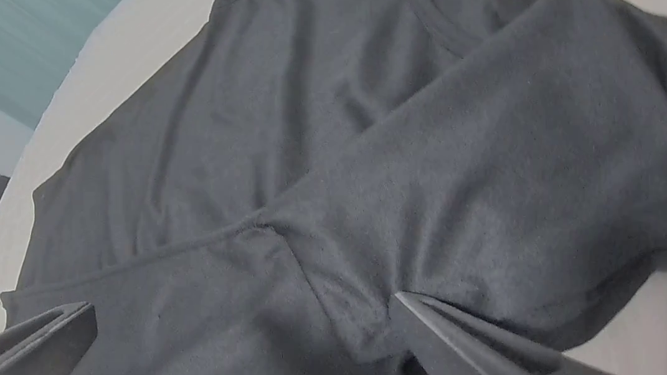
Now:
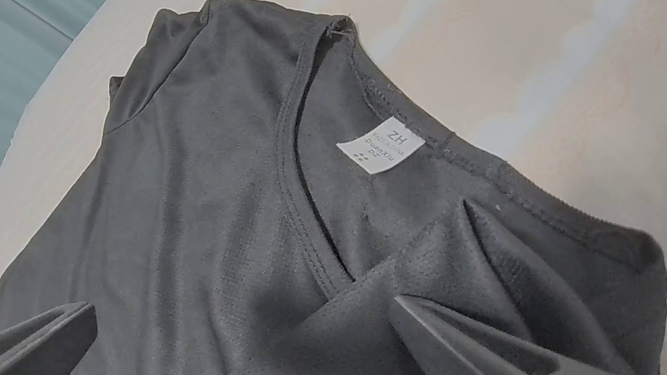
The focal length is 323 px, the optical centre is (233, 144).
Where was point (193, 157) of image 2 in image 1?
[321, 7]
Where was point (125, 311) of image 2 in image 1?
[240, 129]
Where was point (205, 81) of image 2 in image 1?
out of view
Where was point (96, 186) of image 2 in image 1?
[202, 51]
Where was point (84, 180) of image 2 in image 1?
[185, 51]
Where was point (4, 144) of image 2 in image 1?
[64, 69]
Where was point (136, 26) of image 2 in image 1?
out of view
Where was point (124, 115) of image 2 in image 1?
out of view
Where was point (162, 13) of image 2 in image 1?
out of view
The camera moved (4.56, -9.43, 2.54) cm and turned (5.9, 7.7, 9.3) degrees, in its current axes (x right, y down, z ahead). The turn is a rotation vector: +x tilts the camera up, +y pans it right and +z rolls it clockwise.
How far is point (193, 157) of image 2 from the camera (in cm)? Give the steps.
Same point in image 1: (321, 7)
Lens distortion: too large to triangulate
Depth by eye ≈ 21.7 cm
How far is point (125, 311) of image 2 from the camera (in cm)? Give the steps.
Same point in image 1: (240, 129)
Lens distortion: too large to triangulate
Depth by eye ≈ 18.9 cm
